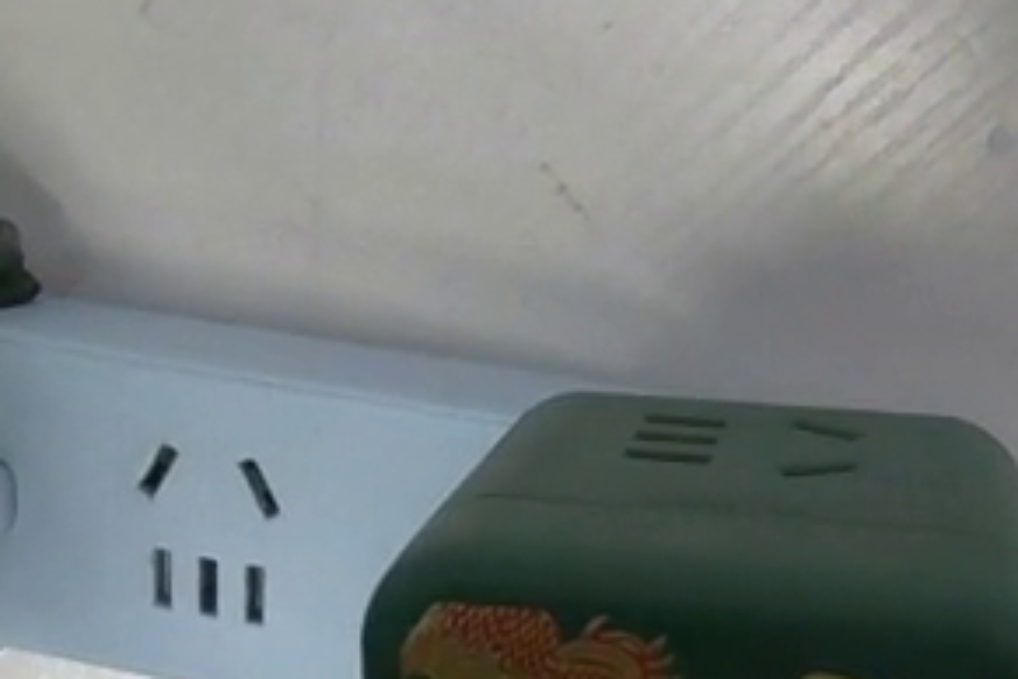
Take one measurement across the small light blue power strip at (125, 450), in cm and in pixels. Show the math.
Physical size ≈ 4.5 cm
Edge pixels: (91, 658), (148, 316)
Apparent size = √((148 − 91)² + (658 − 316)²) = 347 px
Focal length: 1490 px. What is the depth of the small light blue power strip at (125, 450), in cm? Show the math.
Distance = focal length × physical size ÷ apparent size = 1490 × 4.5 ÷ 347 = 19.3 cm
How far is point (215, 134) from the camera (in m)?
0.198
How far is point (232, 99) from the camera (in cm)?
19.6
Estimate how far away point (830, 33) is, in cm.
18.0
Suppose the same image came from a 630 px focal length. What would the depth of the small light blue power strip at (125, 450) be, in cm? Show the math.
Distance = focal length × physical size ÷ apparent size = 630 × 4.5 ÷ 347 = 8.2 cm
